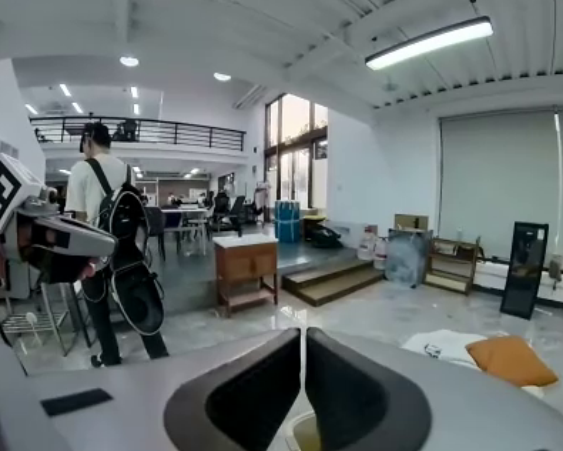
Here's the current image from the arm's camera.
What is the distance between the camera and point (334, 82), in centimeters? About 275.6 cm.
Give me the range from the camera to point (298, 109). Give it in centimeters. About 591.0 cm.
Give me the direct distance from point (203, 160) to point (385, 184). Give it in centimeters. About 645.7 cm.
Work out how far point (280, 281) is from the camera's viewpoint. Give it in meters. About 2.845 m.
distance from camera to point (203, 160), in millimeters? About 7638 mm.
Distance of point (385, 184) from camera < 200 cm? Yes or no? No.
